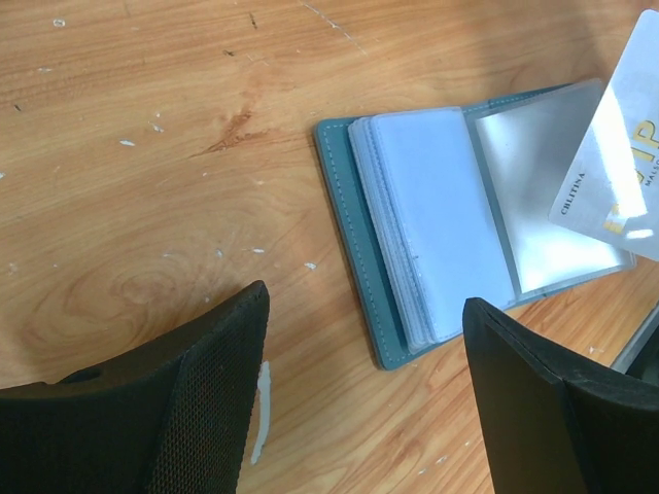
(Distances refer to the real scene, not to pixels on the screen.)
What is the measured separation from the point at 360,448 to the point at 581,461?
119 millimetres

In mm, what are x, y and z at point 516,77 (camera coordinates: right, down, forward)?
(109, -99, 251)

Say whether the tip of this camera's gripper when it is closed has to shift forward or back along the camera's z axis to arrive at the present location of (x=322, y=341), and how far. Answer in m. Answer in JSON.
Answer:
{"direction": "forward", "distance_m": 0.022}

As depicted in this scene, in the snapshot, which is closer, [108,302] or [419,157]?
[108,302]

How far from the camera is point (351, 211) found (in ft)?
0.580

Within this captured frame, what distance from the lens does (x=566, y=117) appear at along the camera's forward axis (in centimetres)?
20.3

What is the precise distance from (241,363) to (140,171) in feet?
0.237

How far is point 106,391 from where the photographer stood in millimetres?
69

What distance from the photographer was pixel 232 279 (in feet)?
0.518

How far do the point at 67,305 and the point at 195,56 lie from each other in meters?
0.094

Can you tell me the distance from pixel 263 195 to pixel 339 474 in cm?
10.9

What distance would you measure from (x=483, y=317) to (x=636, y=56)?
12.1 cm

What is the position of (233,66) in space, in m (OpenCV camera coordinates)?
(-0.035, -0.067, 0.169)

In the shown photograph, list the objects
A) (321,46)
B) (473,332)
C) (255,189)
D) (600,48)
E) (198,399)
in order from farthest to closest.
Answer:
(600,48), (321,46), (255,189), (473,332), (198,399)

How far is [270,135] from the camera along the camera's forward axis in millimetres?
172

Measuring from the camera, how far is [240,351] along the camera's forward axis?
12.1cm

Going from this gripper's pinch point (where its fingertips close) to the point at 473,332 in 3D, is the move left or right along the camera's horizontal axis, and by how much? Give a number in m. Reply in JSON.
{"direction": "right", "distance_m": 0.031}

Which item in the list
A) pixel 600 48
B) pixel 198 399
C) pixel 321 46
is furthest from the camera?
pixel 600 48

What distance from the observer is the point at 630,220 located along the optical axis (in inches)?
6.70

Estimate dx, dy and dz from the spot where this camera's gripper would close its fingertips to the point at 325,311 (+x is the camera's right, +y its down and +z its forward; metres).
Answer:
(-0.014, 0.005, 0.024)

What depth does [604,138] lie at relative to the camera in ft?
0.538

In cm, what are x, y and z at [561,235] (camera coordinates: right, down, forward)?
(11.3, -0.6, 20.8)

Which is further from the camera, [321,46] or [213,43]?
[321,46]

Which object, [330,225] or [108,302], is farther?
[330,225]

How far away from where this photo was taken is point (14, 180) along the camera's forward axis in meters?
0.133

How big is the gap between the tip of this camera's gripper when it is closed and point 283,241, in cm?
4.2

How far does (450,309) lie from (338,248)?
0.053 meters
